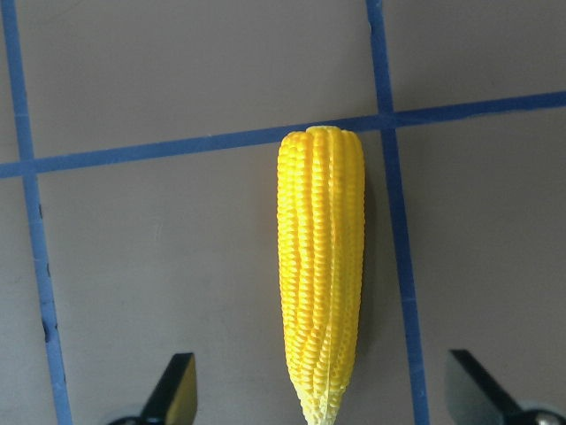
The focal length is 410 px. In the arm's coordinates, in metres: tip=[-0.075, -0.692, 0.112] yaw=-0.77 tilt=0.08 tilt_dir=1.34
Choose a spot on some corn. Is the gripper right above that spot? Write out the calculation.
Corn: pixel (321, 179)
Going straight down, the gripper lands at: (312, 312)
Error right in the image ≈ 0.006 m
Error up in the image ≈ 0.074 m
Image right, in the arm's axes = (cos(yaw), sin(yaw)) = (cos(-0.77), sin(-0.77)) = (0.718, -0.696)
Image up, in the arm's axes = (-sin(yaw), cos(yaw)) = (0.696, 0.718)
Move = error right × image right + error up × image up = 0.006 × (0.718, -0.696) + 0.074 × (0.696, 0.718) = (0.056, 0.049) m
Goal = tip + move = (-0.075, -0.692) + (0.056, 0.049) = (-0.019, -0.643) m
Distance to move = √(0.056² + 0.049²) = 0.074 m
Lined up (within 0.02 m)? 0.074 ≥ 0.02, so no
